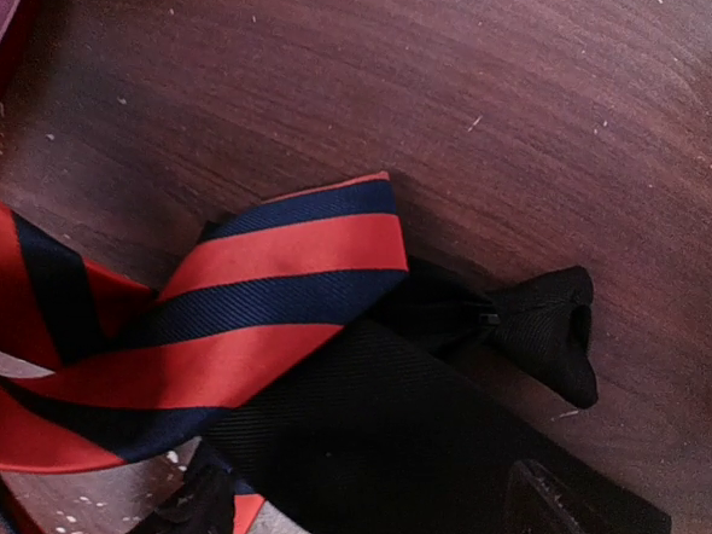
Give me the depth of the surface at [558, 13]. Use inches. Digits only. 6.9
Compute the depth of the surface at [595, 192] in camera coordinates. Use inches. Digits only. 6.4
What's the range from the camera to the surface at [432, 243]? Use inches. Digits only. 6.2
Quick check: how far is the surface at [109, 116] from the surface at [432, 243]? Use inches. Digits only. 6.5
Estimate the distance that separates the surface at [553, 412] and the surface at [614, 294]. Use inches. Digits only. 2.3
